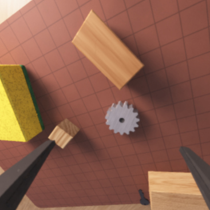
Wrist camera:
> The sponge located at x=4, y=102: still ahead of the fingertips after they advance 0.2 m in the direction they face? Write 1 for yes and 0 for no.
0
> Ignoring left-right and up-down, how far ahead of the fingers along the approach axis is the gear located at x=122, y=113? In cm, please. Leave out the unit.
7.8
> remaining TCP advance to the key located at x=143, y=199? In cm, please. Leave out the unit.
6.6
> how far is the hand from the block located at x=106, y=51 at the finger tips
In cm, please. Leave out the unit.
9.0
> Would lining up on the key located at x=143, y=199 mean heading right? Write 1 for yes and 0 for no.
1
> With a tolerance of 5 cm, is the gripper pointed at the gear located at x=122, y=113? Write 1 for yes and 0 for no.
1
